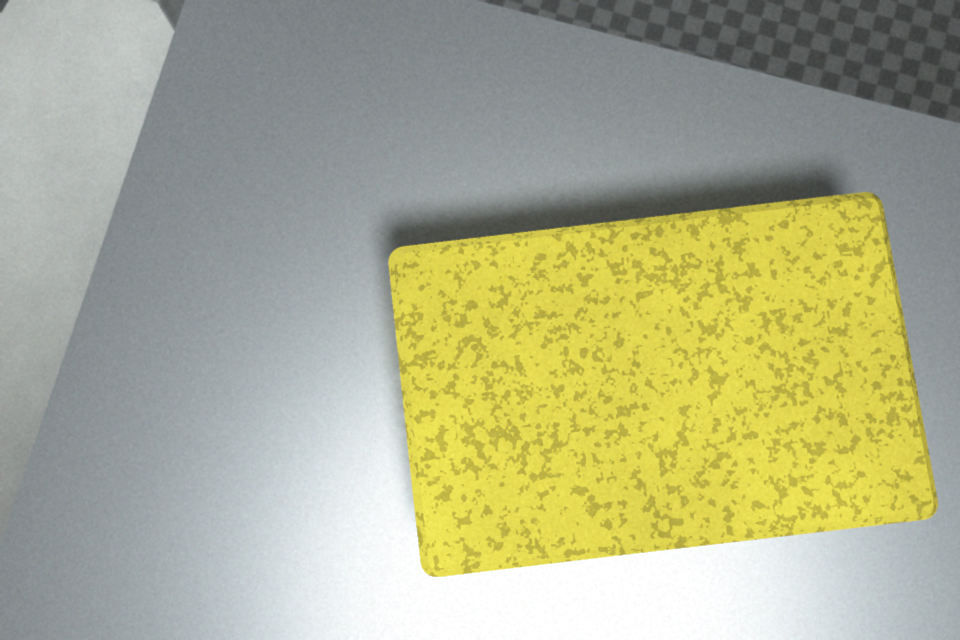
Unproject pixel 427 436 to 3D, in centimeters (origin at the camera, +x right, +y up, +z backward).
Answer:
(-1.1, -2.5, -18.3)

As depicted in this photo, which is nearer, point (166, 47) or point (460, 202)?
point (460, 202)

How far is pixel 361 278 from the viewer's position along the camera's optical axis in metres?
0.22

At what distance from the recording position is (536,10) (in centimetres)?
149.1

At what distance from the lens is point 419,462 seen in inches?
7.19

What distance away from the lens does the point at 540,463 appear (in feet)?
0.60

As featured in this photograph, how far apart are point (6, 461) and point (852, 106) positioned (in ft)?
2.36

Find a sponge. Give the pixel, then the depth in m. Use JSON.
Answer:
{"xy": [657, 385], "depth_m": 0.184}

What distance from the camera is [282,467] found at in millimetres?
217

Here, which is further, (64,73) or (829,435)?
(64,73)

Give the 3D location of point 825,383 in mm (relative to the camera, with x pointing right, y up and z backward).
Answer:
(73, -13, -184)

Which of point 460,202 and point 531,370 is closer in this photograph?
point 531,370

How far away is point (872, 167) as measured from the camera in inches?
8.88

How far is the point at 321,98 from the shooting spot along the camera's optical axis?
0.755 ft

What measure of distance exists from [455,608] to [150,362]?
0.10 metres

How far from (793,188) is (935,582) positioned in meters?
0.10

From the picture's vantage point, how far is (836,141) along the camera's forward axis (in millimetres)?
227

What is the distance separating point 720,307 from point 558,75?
82mm
